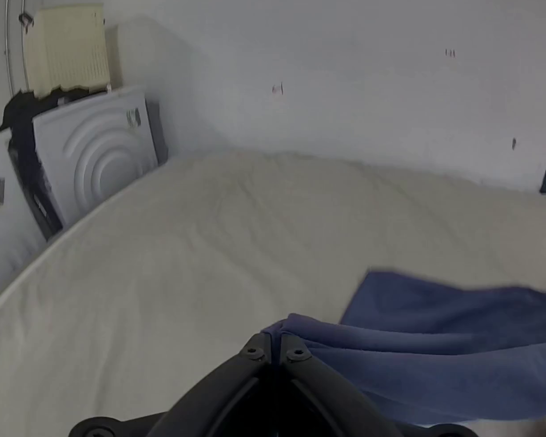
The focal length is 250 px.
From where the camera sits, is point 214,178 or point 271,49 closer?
point 214,178

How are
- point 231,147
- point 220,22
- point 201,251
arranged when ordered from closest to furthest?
point 201,251, point 220,22, point 231,147

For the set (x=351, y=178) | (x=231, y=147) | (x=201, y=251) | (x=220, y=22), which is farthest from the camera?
(x=231, y=147)

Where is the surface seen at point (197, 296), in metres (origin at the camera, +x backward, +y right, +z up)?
(-0.381, -0.121, -0.124)

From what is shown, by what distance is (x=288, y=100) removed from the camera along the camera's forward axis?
92.7 centimetres

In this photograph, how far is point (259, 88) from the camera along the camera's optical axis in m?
0.94

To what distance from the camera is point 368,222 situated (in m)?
0.54

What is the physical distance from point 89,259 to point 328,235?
51.9 cm

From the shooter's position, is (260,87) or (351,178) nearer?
(351,178)

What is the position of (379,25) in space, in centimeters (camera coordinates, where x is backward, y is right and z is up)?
(-66.3, 36.4, 67.7)

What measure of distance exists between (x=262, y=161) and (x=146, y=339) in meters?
0.70

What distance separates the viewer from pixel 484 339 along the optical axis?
0.25 meters

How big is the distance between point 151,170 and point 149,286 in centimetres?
87.1

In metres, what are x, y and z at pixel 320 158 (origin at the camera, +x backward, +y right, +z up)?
(-0.907, 0.176, 0.224)

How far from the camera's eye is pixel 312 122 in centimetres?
94.3

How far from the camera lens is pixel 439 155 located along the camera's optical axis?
826 millimetres

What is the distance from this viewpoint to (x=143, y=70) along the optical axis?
1.03m

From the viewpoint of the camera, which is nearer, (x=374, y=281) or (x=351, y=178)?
(x=374, y=281)

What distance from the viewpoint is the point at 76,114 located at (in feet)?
2.17

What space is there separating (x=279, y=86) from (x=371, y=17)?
44.4 cm

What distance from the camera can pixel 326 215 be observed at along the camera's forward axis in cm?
57.0

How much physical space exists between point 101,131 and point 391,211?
40.09 inches

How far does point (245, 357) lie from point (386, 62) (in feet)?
3.19
